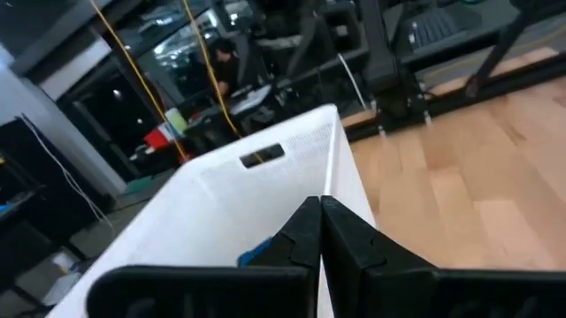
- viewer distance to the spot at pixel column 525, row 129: 0.505 meters.
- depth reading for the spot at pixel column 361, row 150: 0.718 meters.
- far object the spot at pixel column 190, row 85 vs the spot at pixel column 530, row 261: The spot at pixel column 190, row 85.
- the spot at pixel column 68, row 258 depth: 2.751 meters.
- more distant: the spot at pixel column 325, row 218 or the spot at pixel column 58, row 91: The spot at pixel column 58, row 91.
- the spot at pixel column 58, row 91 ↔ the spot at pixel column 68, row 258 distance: 2.075 meters.
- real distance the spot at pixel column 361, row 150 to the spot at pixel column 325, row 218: 0.656 meters.
